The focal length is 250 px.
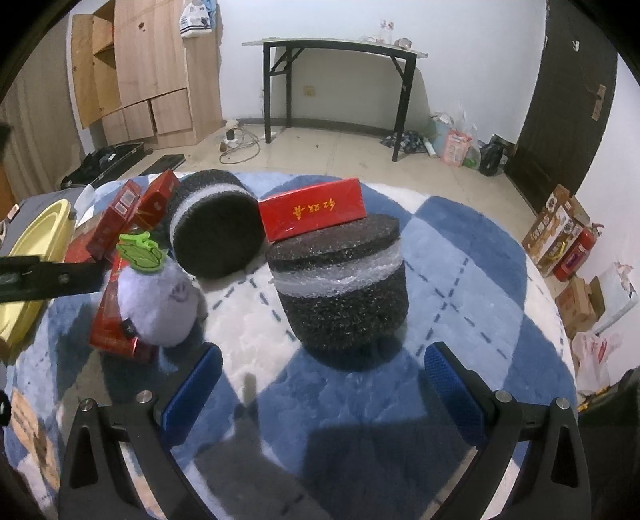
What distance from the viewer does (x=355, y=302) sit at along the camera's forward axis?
116 mm

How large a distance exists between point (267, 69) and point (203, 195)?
1521mm

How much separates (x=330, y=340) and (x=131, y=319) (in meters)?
0.12

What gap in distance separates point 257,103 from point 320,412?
7.039 ft

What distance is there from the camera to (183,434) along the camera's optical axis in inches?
2.56

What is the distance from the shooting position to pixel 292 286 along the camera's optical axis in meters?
0.12

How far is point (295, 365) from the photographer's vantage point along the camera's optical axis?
153 mm

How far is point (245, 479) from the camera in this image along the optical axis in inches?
4.12

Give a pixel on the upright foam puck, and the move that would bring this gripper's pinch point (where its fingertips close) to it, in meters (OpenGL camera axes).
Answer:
(340,288), offset (0.008, 0.030, 0.015)

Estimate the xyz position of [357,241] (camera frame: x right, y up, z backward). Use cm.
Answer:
(1.7, 1.6, -11.3)

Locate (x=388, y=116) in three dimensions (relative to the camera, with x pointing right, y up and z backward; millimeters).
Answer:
(517, 1224, -1581)

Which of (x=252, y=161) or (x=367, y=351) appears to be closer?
(x=367, y=351)

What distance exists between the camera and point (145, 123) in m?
1.30

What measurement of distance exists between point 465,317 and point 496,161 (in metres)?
2.05

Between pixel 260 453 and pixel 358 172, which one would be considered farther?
pixel 358 172

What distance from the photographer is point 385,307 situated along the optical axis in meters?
0.12

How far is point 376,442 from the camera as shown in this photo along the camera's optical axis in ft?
0.40

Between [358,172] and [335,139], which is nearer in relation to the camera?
[358,172]
